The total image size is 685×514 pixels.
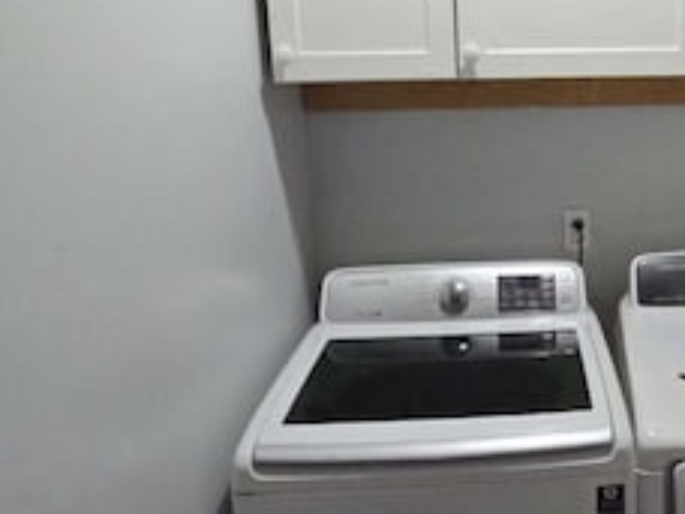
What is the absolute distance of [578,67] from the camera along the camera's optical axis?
1332 mm

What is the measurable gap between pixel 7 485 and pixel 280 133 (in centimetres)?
92

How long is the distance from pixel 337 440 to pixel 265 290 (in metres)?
0.44

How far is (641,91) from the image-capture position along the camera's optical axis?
1.53 meters

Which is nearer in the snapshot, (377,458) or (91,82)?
(91,82)

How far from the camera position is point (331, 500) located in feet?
3.93

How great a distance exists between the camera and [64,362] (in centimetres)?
95

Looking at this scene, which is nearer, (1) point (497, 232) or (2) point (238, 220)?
(2) point (238, 220)

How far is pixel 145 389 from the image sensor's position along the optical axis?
112 centimetres

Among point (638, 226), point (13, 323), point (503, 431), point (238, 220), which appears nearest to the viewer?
point (13, 323)

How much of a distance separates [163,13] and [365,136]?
72cm

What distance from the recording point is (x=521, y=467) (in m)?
1.12

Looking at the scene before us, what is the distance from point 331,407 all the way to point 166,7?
0.72 meters

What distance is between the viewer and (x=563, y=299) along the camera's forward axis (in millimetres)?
1573

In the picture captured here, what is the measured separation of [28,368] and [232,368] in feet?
1.74

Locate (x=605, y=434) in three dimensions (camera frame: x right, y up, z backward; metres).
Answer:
(0.42, -0.29, -1.09)

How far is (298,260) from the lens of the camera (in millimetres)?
1767

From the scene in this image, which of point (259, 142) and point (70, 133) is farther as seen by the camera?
point (259, 142)

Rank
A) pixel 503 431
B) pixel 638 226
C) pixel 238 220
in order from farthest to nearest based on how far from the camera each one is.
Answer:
1. pixel 638 226
2. pixel 238 220
3. pixel 503 431

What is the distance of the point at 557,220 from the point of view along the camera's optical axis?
5.64ft

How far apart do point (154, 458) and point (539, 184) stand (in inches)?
39.7

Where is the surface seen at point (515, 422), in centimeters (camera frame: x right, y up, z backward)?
(28, -27, -116)

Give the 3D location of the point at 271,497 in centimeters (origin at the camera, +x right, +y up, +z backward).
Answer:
(-8, -36, -122)
